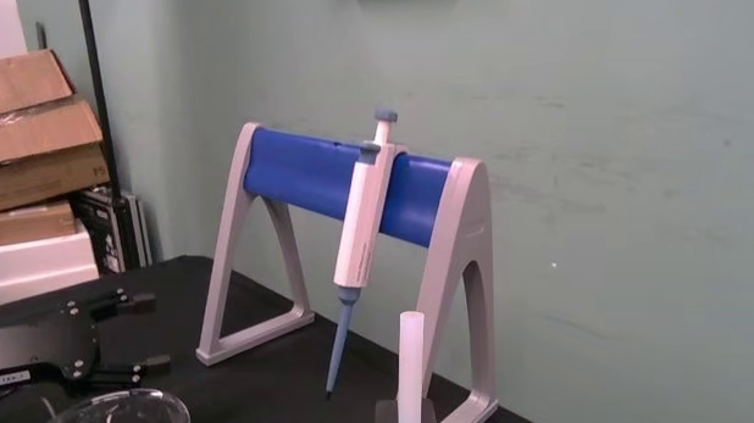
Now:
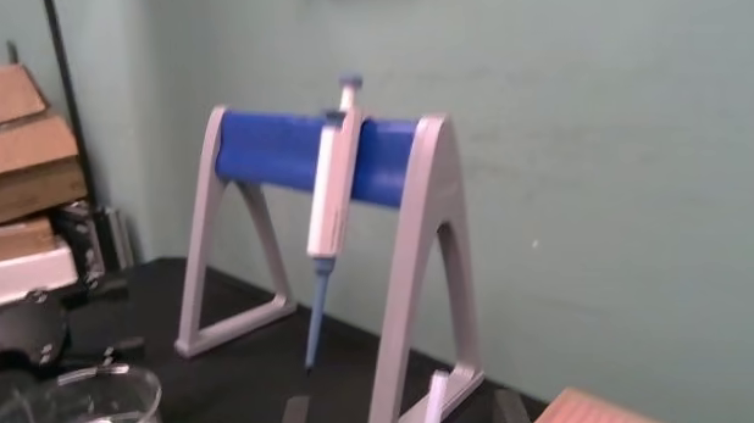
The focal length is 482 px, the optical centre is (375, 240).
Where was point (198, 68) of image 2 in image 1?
[225, 66]
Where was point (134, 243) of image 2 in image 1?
[152, 231]
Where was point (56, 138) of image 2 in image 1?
[82, 123]
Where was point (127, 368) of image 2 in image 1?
[158, 394]
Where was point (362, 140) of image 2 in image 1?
[394, 174]
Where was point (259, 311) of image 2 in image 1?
[278, 321]
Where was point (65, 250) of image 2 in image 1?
[84, 235]
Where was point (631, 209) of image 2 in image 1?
[654, 241]
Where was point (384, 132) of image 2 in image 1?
[417, 168]
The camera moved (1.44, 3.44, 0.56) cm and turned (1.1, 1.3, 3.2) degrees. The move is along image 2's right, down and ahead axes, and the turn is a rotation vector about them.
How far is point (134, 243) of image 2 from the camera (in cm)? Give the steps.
Match in image 1: (152, 231)
Lens distortion: small
With the camera's turn undone = (152, 231) rotated by (-1.1, -1.3, -3.2) degrees = (139, 253)
Shift in y = 253 - 243 = 10 px
Pixels from centre = 253 - 240 = 13 px
Depth = (focal length * move down - pixels from centre * move ahead) / shift = (482 * 3.44 - 13 * 0.56) / 10 = (1658.08 - 7.28) / 10 = 1650.8 / 10 = 165.1 cm
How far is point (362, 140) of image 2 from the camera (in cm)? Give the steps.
Match in image 1: (394, 174)
Lens distortion: small
With the camera's turn undone = (394, 174) rotated by (-1.1, -1.3, -3.2) degrees = (380, 183)
Shift in y = 183 - 140 = 43 px
Pixels from centre = 183 - 240 = -57 px
Depth = (focal length * move down - pixels from centre * move ahead) / shift = (482 * 3.44 - (-57) * 0.56) / 43 = (1658.08 - (-31.92)) / 43 = 1690 / 43 = 39.3 cm
